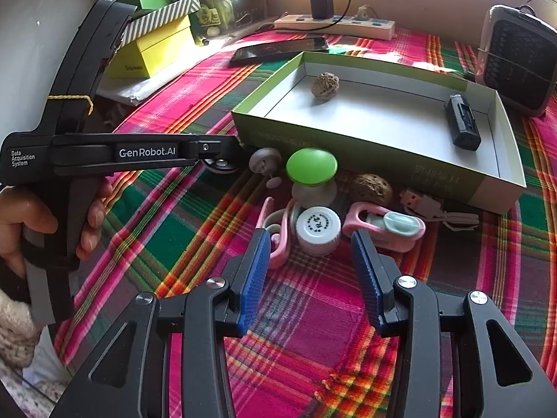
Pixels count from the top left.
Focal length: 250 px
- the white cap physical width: 2.6 centimetres
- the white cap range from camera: 14.4 centimetres
